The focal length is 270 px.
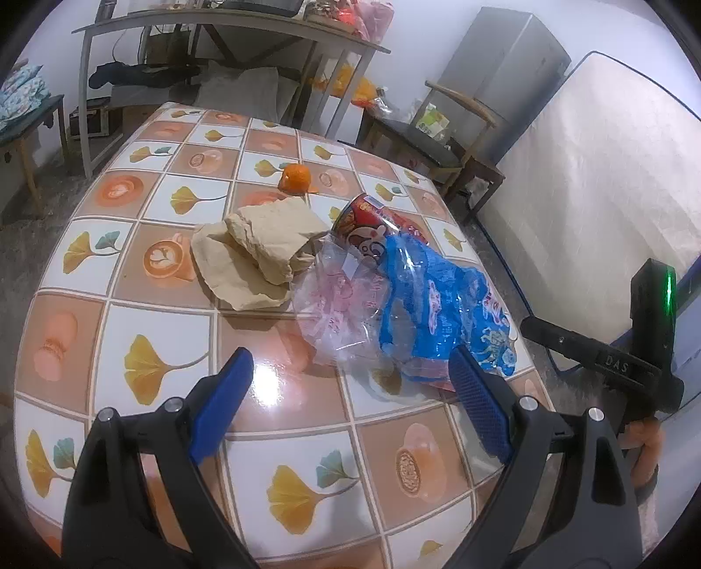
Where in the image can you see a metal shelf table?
[228,17]

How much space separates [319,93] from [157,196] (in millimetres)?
1637

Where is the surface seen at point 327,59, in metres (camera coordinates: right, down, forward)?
(-0.187, -1.697, 1.561)

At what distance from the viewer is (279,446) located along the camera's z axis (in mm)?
155

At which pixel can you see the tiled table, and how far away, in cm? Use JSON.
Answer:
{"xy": [145, 333], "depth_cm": 15.7}

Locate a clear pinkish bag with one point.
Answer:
(342, 302)

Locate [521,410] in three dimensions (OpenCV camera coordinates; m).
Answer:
(0.054, 0.042, 0.066)

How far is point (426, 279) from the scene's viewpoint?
8.06 inches

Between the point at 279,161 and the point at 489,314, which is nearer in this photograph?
the point at 489,314

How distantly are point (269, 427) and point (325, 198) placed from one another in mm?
296

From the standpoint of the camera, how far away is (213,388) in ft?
0.270

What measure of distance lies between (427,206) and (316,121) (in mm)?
1392

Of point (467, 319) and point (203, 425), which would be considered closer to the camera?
point (203, 425)

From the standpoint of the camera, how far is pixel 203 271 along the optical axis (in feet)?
0.661

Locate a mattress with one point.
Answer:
[600, 174]

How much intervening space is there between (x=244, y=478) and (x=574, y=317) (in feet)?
5.259

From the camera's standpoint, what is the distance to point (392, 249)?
20.5 cm

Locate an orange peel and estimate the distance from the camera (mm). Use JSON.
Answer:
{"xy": [294, 177], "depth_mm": 323}

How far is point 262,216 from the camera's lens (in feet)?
0.735

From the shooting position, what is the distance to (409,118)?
6.120ft

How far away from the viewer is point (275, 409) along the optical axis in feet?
0.561

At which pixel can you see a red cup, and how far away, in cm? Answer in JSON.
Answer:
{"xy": [368, 223], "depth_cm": 26.0}

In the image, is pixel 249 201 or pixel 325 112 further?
pixel 325 112
